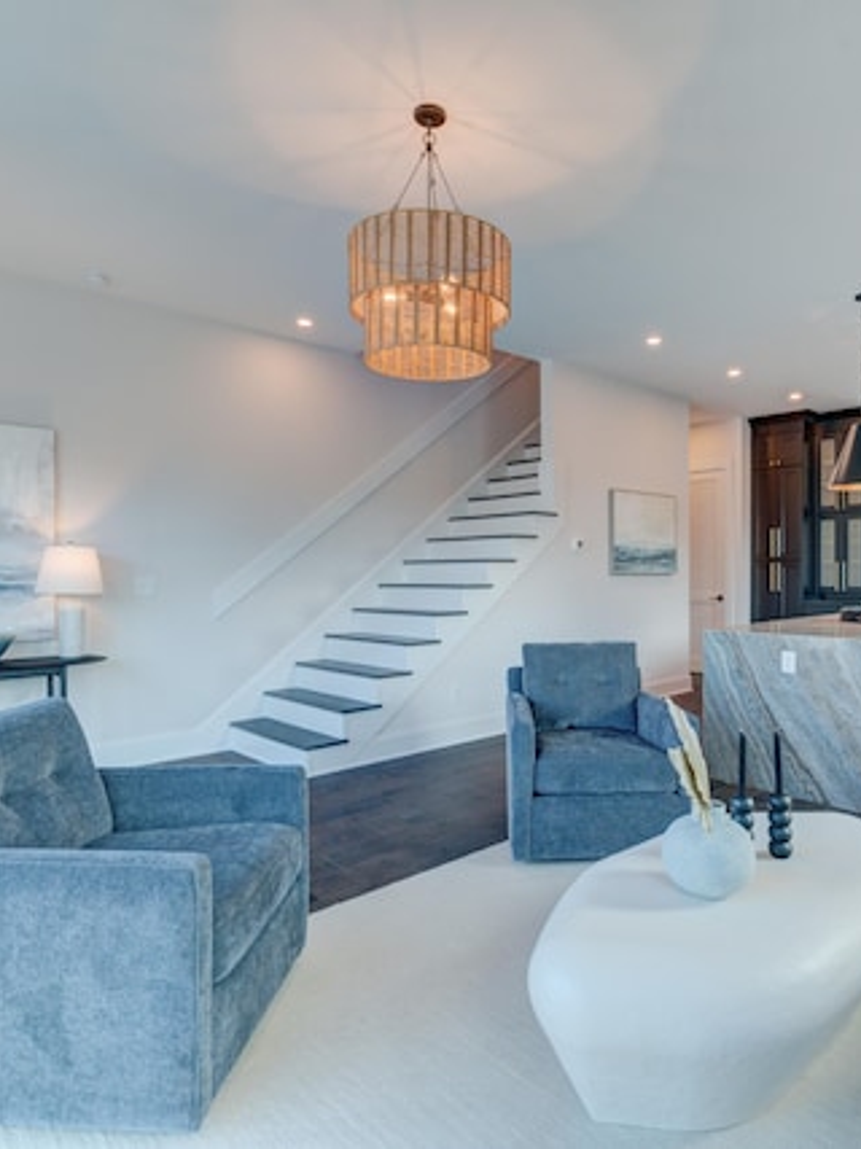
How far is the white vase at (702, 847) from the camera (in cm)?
188.0
